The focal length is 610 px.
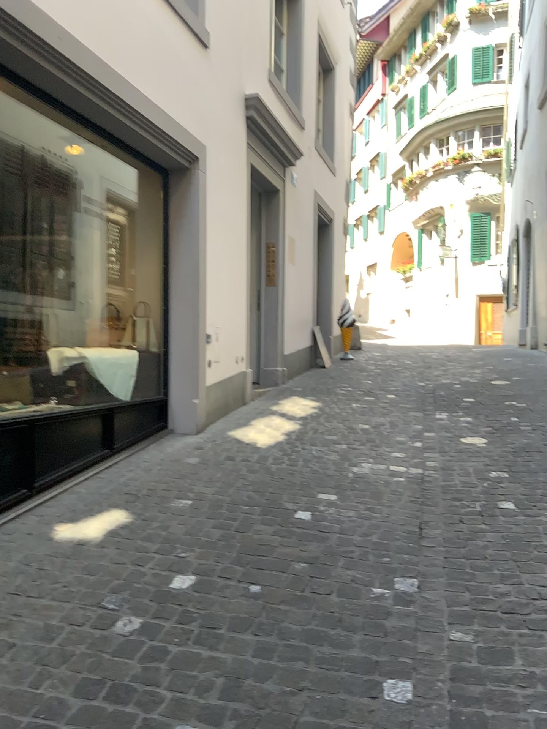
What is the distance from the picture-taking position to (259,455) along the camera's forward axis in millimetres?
4137

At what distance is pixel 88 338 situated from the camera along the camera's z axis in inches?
183

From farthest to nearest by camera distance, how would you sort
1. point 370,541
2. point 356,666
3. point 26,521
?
point 26,521, point 370,541, point 356,666

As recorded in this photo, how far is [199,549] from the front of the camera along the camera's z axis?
2727 millimetres

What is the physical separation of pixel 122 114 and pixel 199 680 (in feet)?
10.4

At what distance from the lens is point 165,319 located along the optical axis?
4996mm

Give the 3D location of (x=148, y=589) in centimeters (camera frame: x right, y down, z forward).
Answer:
(-50, 89, 238)

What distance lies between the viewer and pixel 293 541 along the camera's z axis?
282cm

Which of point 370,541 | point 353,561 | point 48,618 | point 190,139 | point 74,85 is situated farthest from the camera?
point 190,139

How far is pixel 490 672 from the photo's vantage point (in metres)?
1.89

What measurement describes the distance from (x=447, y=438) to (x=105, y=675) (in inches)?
125

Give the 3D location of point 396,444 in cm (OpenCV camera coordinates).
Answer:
(88, 59, 439)

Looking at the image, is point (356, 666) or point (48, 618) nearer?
point (356, 666)

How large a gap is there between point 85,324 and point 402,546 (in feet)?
9.84

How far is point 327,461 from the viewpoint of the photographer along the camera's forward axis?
4.02 metres

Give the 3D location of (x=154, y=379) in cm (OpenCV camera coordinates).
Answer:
(-97, 13, 490)

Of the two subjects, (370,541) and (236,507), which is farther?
(236,507)

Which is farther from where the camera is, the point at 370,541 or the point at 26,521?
the point at 26,521

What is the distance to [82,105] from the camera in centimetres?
357

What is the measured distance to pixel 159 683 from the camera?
1841mm

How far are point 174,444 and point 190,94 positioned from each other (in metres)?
2.65

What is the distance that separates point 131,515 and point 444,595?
1585 mm

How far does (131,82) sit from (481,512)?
3158 millimetres
